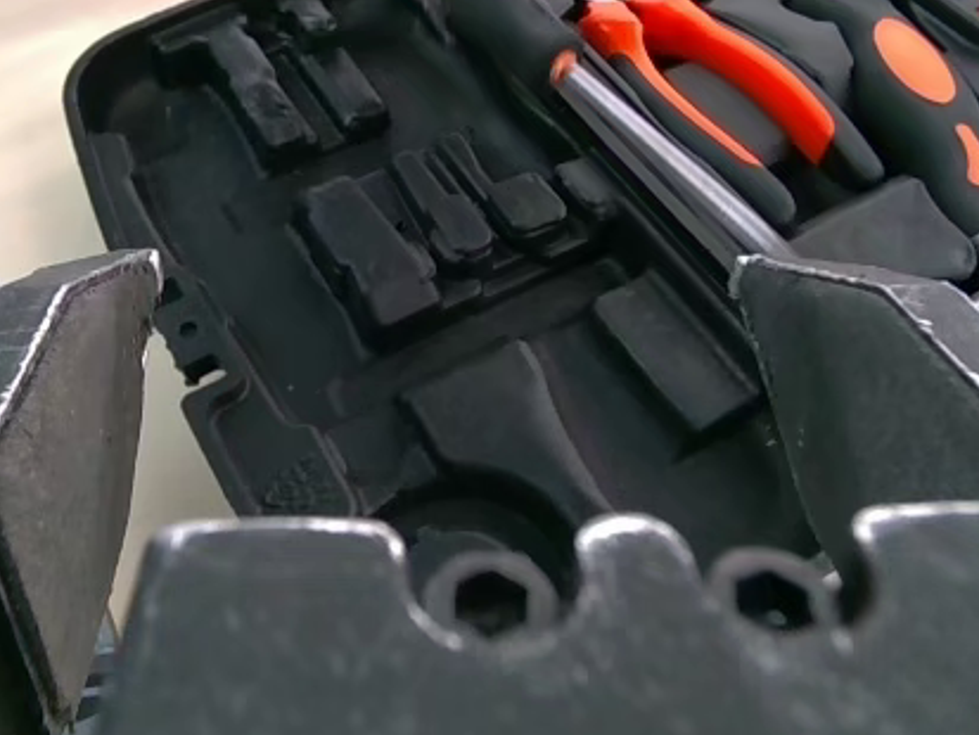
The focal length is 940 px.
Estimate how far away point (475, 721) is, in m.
0.04
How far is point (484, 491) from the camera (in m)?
0.22
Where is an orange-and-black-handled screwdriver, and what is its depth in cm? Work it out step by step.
Location: (916, 105)
Endpoints: (876, 140), (959, 78)
Size in the image = sqrt((959 - 876)^2 + (140 - 78)^2) = 104 px
Physical size: about 3.3 cm
Depth = focal length * physical size / size in the image = 940 * 3.3 / 104 = 29.8 cm
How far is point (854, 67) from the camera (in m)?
0.29
